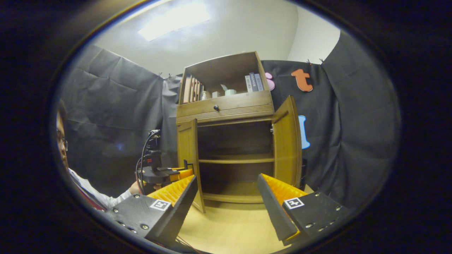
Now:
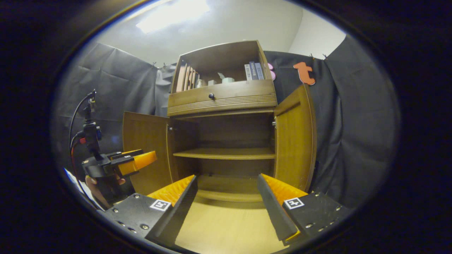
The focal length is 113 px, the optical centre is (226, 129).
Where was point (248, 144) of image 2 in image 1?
[250, 150]
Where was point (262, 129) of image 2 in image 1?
[264, 136]
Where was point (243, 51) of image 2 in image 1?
[243, 62]
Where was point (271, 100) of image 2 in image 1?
[268, 109]
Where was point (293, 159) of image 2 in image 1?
[286, 159]
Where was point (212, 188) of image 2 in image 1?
[218, 191]
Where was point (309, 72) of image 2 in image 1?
[306, 78]
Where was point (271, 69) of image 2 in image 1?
[270, 78]
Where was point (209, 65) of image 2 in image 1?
[212, 77]
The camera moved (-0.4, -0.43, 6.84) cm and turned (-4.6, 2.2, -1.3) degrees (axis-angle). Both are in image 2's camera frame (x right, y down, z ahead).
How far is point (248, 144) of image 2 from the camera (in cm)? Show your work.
Same point in image 1: (250, 150)
Lens distortion: small
Without the rotation = (250, 150) rotated by (4.6, -2.2, 1.3) degrees = (245, 141)
Shift in x = 245 - 248 = -3 px, too small to triangulate
Depth by eye ≈ 85.9 cm
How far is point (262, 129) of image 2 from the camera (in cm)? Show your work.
Same point in image 1: (264, 136)
Lens distortion: small
Without the rotation = (264, 136) rotated by (4.6, -2.2, 1.3) degrees = (259, 128)
Shift in x = 259 - 262 = -3 px, too small to triangulate
Depth by eye ≈ 82.8 cm
